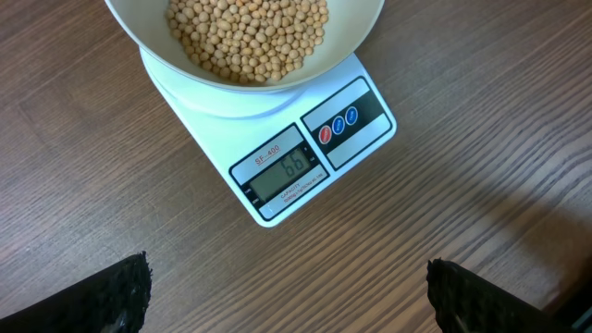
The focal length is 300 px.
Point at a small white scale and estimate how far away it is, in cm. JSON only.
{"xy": [284, 139], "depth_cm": 24.7}
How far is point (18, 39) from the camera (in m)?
0.241
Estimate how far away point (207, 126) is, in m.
0.237
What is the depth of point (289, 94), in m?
0.236
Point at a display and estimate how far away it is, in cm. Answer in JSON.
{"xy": [292, 165], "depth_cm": 25.1}
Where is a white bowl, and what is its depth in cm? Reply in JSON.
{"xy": [139, 14], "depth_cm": 18.1}
